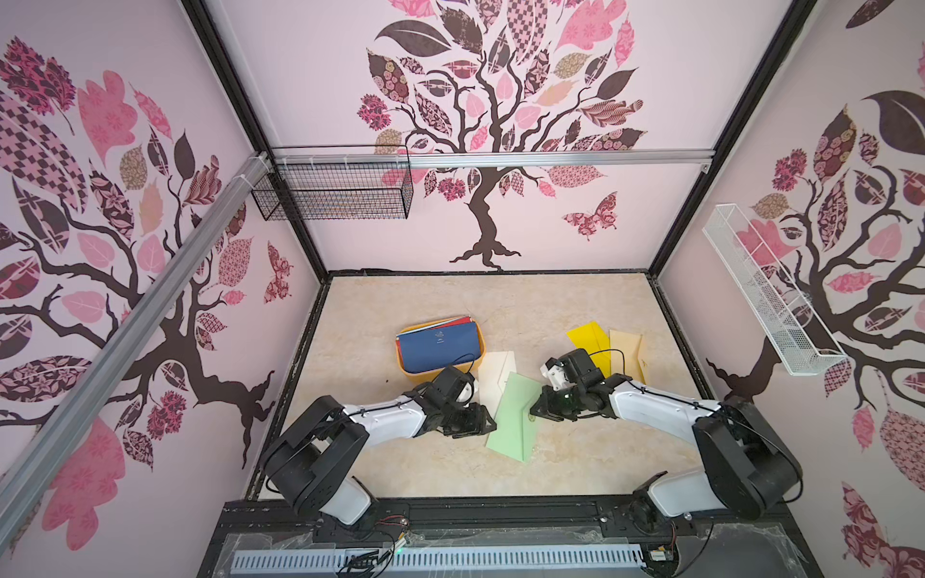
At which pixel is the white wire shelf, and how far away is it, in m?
(761, 287), 0.823 m
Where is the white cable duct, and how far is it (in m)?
(374, 562), 0.689 m
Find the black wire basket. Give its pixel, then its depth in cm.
(280, 195), 100.0 cm
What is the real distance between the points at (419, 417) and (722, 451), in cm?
45.0
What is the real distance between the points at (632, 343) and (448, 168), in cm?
74.5
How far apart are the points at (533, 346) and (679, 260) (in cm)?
58.8
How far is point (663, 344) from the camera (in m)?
1.04
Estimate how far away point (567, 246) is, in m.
1.22
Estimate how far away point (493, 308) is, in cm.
114.0
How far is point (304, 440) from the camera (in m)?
0.48
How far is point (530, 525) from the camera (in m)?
0.75
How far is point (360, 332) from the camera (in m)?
1.07
